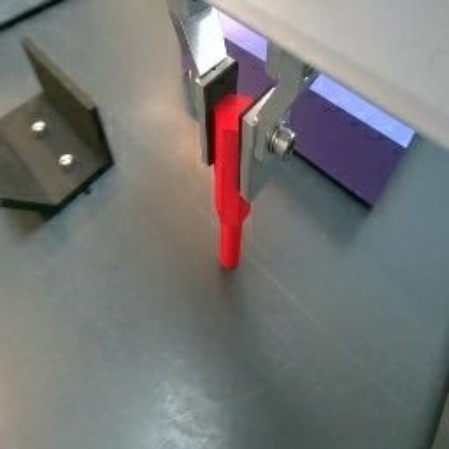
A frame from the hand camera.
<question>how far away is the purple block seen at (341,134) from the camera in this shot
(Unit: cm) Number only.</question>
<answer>21.2</answer>
